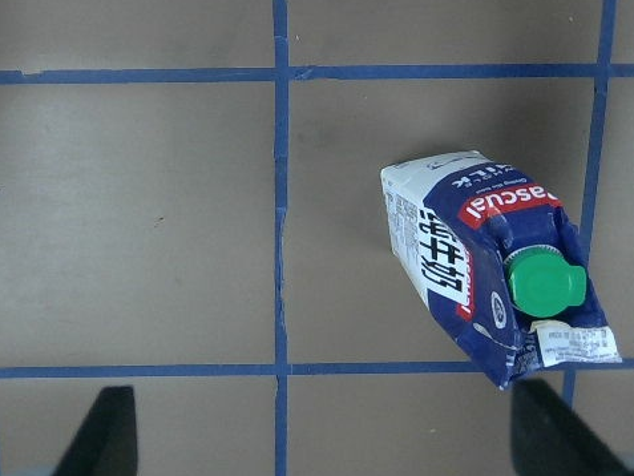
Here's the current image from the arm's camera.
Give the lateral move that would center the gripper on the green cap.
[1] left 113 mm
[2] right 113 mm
[2] right 113 mm
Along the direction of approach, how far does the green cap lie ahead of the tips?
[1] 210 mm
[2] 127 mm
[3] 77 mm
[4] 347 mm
[2] 127 mm
